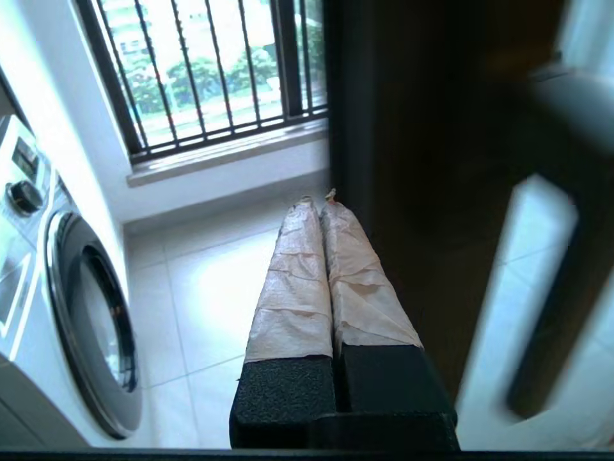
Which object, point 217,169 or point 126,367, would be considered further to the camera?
point 217,169

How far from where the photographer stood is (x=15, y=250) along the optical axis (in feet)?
2.021

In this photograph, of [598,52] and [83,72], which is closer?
[83,72]

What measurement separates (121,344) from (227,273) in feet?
2.233

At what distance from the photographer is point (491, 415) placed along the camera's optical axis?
3.901 feet

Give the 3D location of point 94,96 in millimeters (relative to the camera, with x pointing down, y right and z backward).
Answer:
(-482, -764, -1447)

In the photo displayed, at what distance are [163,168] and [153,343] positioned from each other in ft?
2.439

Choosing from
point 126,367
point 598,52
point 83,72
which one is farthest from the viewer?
point 598,52

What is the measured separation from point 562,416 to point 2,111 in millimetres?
1601

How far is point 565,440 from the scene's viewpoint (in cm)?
114.4

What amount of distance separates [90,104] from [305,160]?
0.927 metres

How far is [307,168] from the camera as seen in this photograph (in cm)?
197.5

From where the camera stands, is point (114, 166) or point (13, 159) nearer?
point (13, 159)

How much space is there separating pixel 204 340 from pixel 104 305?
48.4 centimetres

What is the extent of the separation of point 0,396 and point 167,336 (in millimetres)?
934

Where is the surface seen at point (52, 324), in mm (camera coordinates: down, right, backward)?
(152, -412, -639)

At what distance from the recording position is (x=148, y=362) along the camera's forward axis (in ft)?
4.475

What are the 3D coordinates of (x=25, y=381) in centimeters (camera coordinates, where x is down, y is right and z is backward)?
(20.2, -37.8, -52.6)

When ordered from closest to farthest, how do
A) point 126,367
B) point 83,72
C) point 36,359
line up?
1. point 36,359
2. point 126,367
3. point 83,72

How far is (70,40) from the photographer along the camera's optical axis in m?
1.314

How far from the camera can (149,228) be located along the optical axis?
1.834m

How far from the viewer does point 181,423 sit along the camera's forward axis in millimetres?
1194

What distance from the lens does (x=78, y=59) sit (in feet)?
4.411
